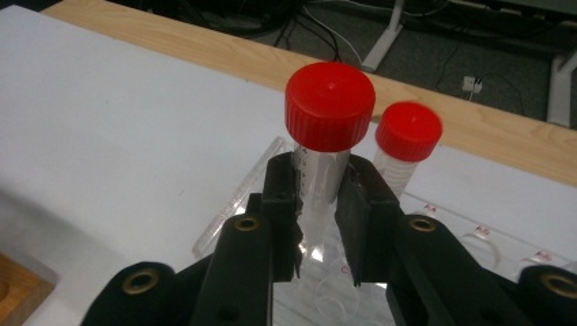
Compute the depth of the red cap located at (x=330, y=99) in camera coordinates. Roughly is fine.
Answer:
around 5 cm
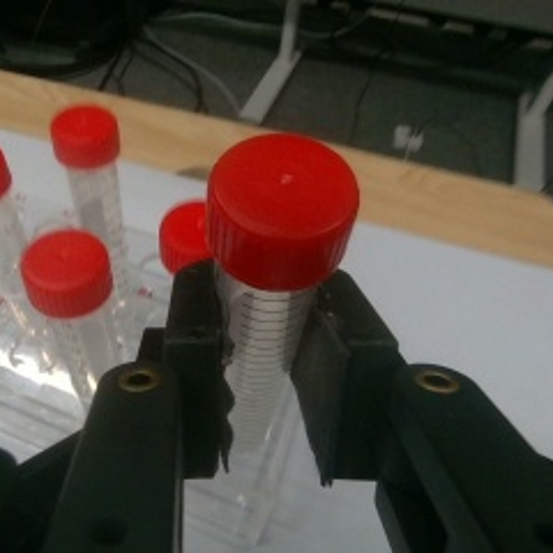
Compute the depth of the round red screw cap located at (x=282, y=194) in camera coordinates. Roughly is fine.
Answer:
around 7 cm
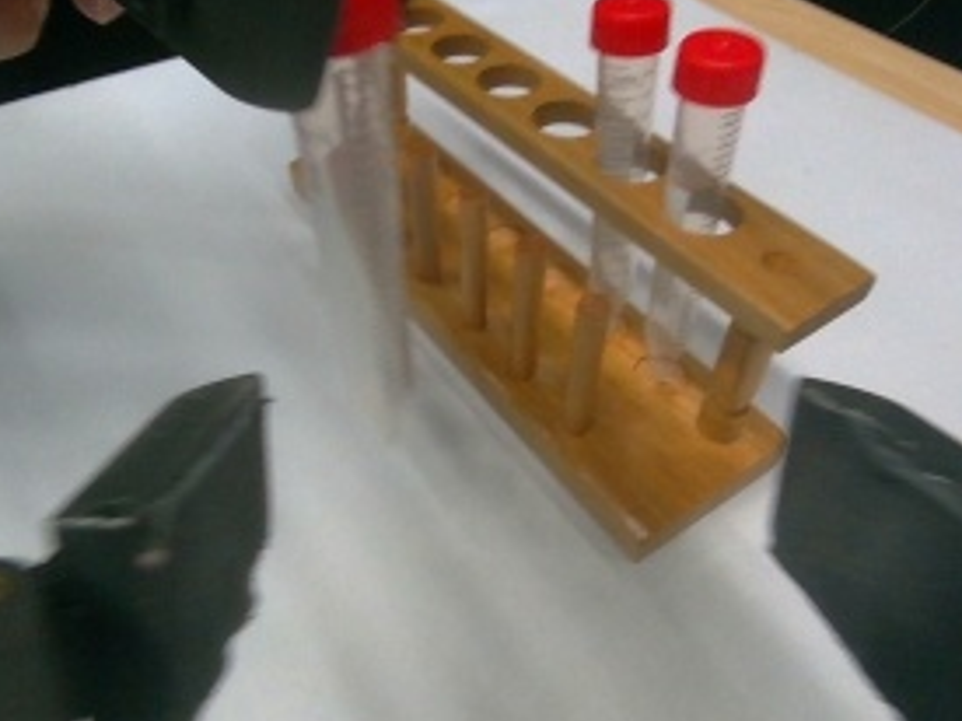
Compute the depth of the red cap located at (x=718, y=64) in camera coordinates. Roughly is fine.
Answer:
around 18 cm
